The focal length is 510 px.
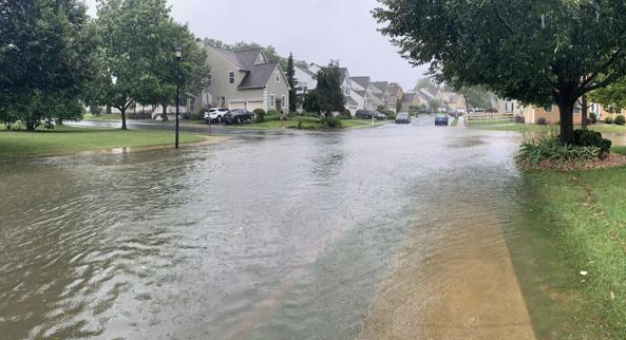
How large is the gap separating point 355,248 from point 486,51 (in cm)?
947

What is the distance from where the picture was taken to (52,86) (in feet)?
73.0

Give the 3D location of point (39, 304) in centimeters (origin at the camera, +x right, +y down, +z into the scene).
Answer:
(-287, 142, 551)

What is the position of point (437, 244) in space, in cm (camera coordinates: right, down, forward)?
(187, 112, 750)

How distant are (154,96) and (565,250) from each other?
4488 centimetres

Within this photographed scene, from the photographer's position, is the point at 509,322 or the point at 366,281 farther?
the point at 366,281

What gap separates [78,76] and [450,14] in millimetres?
16067

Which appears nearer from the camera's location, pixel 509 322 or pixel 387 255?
pixel 509 322

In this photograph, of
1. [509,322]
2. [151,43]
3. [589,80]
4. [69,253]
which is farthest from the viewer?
[151,43]

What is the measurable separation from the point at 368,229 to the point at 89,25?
18.9m

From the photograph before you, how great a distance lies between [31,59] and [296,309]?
63.3 ft

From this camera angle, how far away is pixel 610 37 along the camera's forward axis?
13.0 m

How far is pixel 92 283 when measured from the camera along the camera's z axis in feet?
20.0

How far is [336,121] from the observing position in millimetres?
49654

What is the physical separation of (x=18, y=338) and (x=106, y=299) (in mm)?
986

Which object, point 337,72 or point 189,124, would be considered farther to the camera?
point 337,72

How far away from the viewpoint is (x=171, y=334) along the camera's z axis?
15.6ft

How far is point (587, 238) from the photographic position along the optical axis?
710 cm

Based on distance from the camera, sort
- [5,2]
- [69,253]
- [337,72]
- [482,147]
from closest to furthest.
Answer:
[69,253] → [5,2] → [482,147] → [337,72]

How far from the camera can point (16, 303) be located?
5.53 metres

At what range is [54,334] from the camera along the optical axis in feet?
15.7

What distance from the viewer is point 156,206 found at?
35.2 feet

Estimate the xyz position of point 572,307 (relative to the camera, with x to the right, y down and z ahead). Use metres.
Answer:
(2.59, 1.38, 4.89)
